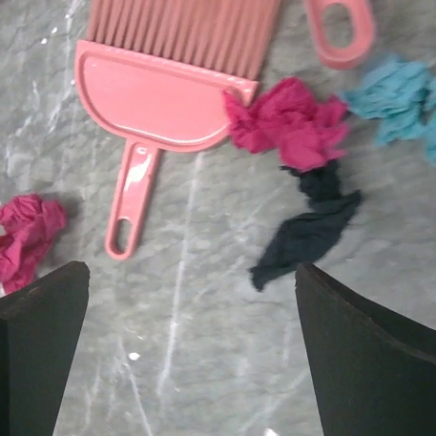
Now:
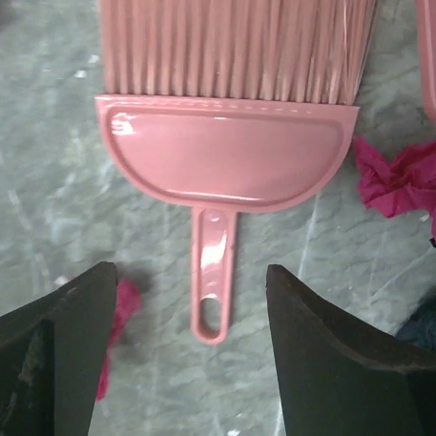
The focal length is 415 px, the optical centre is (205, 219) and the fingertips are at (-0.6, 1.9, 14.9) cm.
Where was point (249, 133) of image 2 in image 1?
[178, 88]
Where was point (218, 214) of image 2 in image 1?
[144, 148]
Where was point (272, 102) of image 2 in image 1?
[199, 68]
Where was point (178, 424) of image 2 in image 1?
[89, 346]
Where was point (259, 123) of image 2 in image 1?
[187, 82]
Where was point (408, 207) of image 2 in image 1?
[268, 145]
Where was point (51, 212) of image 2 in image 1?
[10, 148]
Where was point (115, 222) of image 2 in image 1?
[57, 157]
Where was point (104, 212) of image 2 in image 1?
[49, 149]
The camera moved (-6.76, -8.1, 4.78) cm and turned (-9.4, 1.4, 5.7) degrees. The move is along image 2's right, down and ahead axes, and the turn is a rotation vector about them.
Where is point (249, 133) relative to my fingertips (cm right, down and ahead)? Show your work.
Match in image 1: (178, 88)
Lens distortion: small
Without the rotation = (178, 88) rotated by (9.4, -1.4, -5.7) degrees = (148, 12)
Parallax in y = 12 - 133 = -121 px
Pixels from centre = 12 - 219 = -207 px
Depth = (focal length · move down - pixels from centre · move ahead) / parallax = (415 · (-8.1) - (-207) · 4.78) / (-121) = (-3361.5 - (-989.46)) / (-121) = -2372.04 / (-121) = 19.6 cm
Right of the camera = (x - centre x) · depth / focal length = (249 - 205) · 19.6 / 415 = 2.1 cm
Down from the camera = (y - centre y) · depth / focal length = (133 - 219) · 19.6 / 415 = -4.1 cm
Offset = (right, down, depth) - fingertips = (2.1, -4.1, 19.6) - (-0.6, 1.9, 14.9) = (2.7, -6.0, 4.7) cm
Would the fingertips close on that exact spot? no
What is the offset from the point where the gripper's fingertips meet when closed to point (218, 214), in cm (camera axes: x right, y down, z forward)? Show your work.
Match in image 1: (144, 148)
Lens distortion: small
Without the rotation = (144, 148) rotated by (9.4, -1.4, -5.7) degrees = (120, 82)
Parallax in y = 82 - 214 = -132 px
Pixels from centre = 82 - 219 = -137 px
Depth = (focal length · move down - pixels from centre · move ahead) / parallax = (415 · (-8.1) - (-137) · 4.78) / (-132) = (-3361.5 - (-654.86)) / (-132) = -2706.64 / (-132) = 20.5 cm
Right of the camera = (x - centre x) · depth / focal length = (218 - 205) · 20.5 / 415 = 0.6 cm
Down from the camera = (y - centre y) · depth / focal length = (214 - 219) · 20.5 / 415 = -0.2 cm
Offset = (right, down, depth) - fingertips = (0.6, -0.2, 20.5) - (-0.6, 1.9, 14.9) = (1.2, -2.1, 5.6) cm
Would the fingertips close on that exact spot? no
